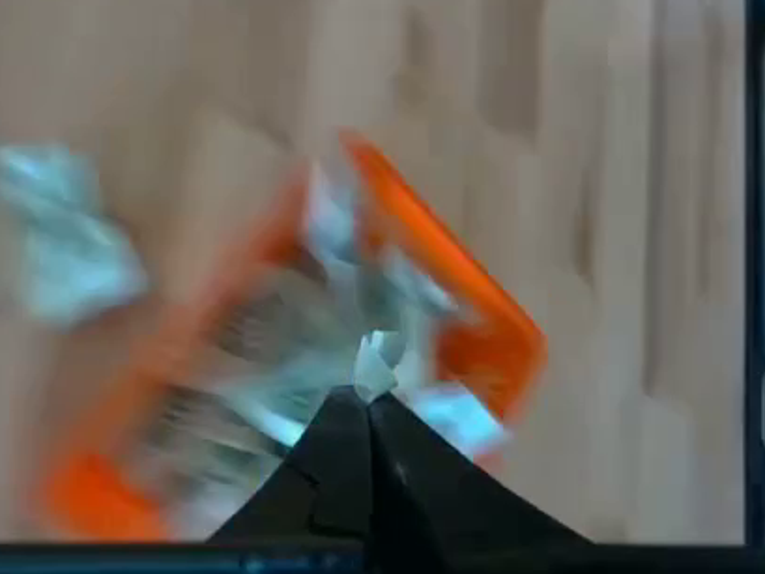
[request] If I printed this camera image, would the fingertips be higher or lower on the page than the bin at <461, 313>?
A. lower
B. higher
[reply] A. lower
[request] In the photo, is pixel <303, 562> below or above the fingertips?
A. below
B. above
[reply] A. below
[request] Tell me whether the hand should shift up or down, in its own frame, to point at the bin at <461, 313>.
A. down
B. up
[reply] A. down
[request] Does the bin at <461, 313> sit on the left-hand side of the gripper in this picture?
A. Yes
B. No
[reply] B. No
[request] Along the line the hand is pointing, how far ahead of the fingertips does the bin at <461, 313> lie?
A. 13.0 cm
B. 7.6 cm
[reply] A. 13.0 cm
